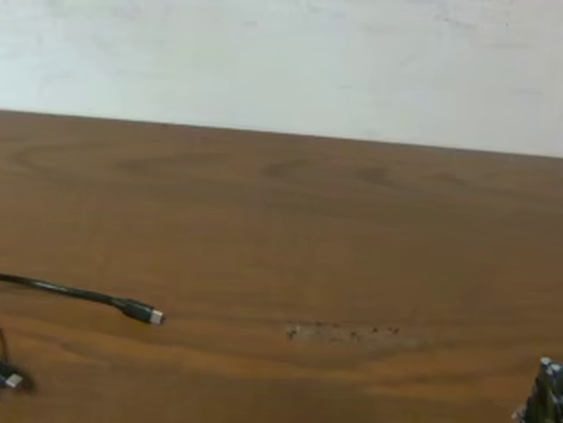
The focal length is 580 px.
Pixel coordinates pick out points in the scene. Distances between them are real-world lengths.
point (396, 150) to point (293, 201) straight line = 0.168 meters
point (379, 288) to point (86, 299) straight line = 0.198 meters
point (109, 98) to point (524, 295) straight line = 0.430 meters
nearest to cam (point (86, 299)|point (368, 112)) = point (86, 299)
